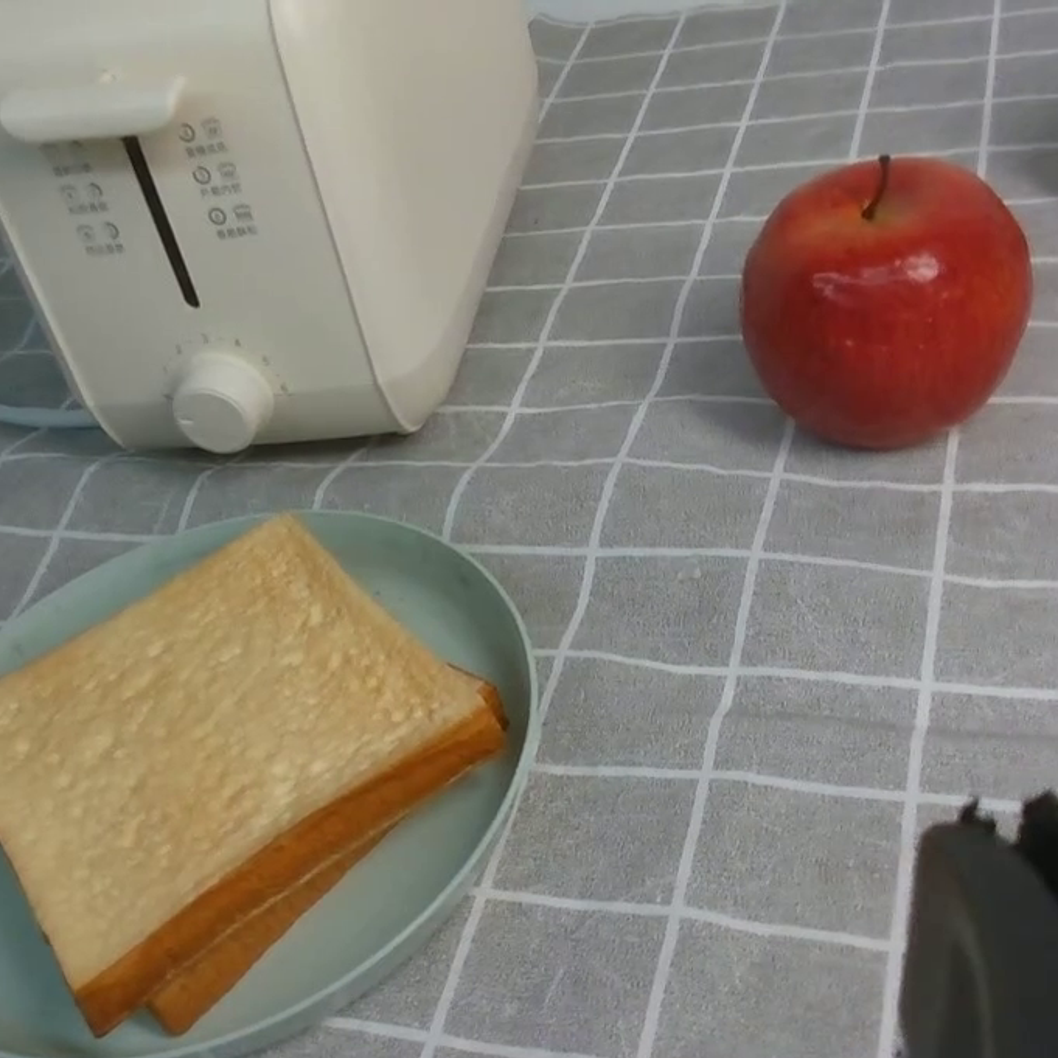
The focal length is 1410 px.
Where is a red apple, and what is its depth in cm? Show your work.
Location: (889, 254)
Opposite edges: (887, 157), (887, 449)
Apparent size = 449 - 157 = 292 px
Physical size ≈ 8.1 cm
Depth = focal length · physical size / apparent size = 1410 · 8.1 / 292 = 39.1 cm
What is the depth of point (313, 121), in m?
0.390
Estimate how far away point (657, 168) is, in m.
0.587
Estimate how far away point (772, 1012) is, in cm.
30.0
